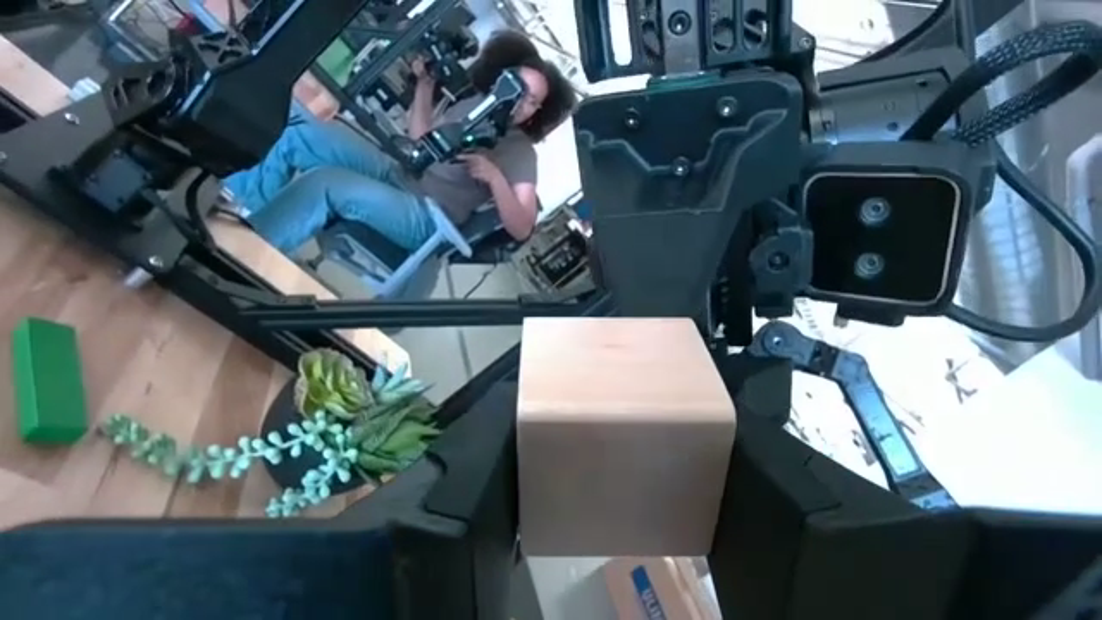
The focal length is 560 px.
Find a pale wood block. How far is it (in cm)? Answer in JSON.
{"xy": [625, 410], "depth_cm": 8.4}
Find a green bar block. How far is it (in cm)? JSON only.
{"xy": [52, 403], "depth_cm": 29.4}
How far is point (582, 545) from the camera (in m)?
0.092
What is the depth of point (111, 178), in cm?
39.0
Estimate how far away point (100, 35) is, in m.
1.670
